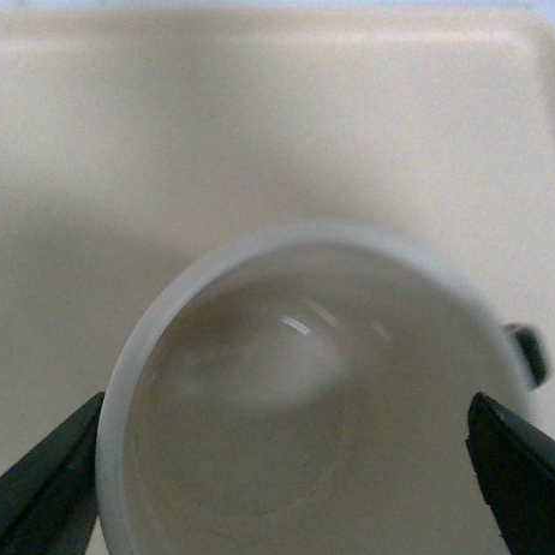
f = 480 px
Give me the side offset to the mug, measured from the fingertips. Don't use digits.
One centimetre to the right

